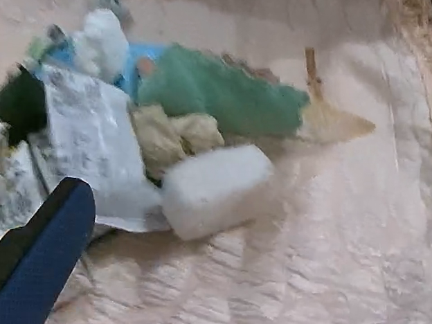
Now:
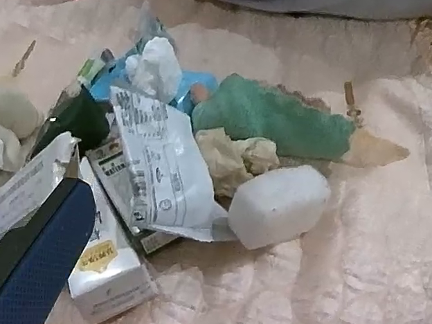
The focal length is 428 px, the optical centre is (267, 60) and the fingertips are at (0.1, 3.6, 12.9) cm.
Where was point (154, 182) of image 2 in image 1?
[79, 167]
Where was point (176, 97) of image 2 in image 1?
[123, 74]
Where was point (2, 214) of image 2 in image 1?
out of view
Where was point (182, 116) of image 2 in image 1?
[119, 94]
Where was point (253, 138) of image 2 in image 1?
[192, 114]
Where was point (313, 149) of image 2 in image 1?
[262, 125]
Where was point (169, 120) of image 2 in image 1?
[102, 98]
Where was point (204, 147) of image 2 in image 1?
[140, 127]
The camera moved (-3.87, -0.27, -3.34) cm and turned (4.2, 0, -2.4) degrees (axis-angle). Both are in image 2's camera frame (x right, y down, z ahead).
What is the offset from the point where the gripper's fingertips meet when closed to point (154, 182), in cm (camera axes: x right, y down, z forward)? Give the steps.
Match in image 1: (79, 167)
Lens distortion: too large to triangulate
Depth by eye ≈ 24.4 cm
Right of the camera ≈ -6.8 cm
Down from the camera ≈ 7.3 cm
Offset = (right, down, depth) − fingertips = (-6.8, 7.3, 24.4) − (0.1, 3.6, 12.9) = (-6.9, 3.7, 11.5) cm
Would closing now pinch that exact spot? no
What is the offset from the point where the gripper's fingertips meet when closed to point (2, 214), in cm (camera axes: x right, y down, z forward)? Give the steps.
Match in image 1: out of view, so can't triangulate
Depth by eye ≈ 23.5 cm
Right of the camera ≈ -17.9 cm
Down from the camera ≈ 10.4 cm
Offset = (right, down, depth) − fingertips = (-17.9, 10.4, 23.5) − (0.1, 3.6, 12.9) = (-18.0, 6.8, 10.6) cm
Would closing now pinch that exact spot? no
